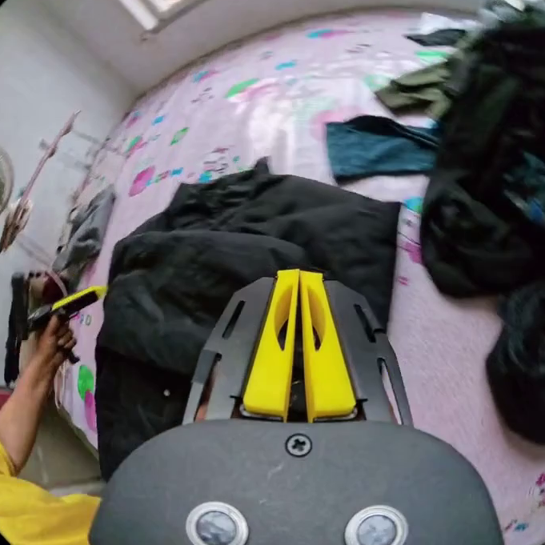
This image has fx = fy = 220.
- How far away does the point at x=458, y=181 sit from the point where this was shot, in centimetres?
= 26.0
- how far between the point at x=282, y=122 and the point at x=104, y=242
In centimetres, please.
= 76.9
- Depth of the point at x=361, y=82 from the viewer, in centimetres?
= 47.3
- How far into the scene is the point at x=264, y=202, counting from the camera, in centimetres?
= 37.5
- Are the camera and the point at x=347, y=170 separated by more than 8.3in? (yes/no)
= Yes.
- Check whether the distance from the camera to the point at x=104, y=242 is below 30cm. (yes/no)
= No.
